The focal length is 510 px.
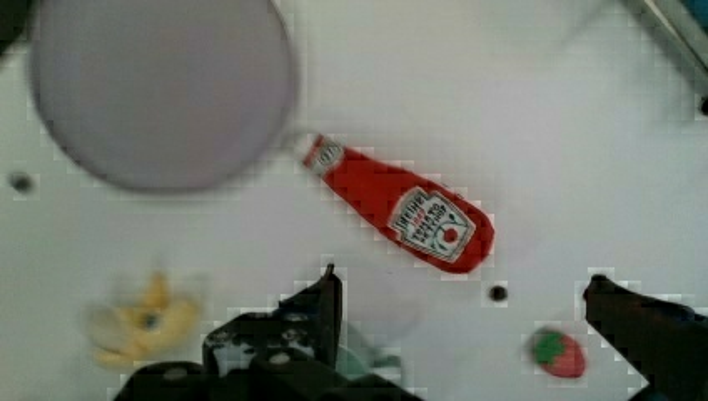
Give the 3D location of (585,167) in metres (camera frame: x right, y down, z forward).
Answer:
(0.218, -0.026, 0.504)

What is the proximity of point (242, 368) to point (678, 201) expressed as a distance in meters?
0.51

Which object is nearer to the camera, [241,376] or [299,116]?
[241,376]

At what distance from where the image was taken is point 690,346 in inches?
4.70

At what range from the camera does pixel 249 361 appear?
0.11 meters

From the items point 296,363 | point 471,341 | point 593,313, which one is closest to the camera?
point 296,363

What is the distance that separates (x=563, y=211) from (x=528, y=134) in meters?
0.08

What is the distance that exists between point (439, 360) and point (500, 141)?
22.0cm

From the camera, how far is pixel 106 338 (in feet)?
1.61

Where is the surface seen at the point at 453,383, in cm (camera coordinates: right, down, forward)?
(8.7, 17.9, 49.1)

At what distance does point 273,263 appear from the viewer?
50.0 cm

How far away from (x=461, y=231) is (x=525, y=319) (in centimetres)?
11.1

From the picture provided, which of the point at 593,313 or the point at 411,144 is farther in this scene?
the point at 411,144

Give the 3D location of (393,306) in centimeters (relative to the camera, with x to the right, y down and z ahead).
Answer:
(3.0, 10.8, 49.6)

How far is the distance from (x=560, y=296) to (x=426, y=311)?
0.13m

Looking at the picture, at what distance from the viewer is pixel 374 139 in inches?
20.29

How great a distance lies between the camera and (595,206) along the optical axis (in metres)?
0.50

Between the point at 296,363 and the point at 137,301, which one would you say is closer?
the point at 296,363

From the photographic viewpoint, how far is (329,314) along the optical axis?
127 millimetres

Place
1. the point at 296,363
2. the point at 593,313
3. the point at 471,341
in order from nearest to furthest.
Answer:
the point at 296,363
the point at 593,313
the point at 471,341

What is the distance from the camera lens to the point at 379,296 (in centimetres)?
49.8

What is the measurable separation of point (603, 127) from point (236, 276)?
38.7cm

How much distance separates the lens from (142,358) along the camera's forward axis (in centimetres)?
48.7
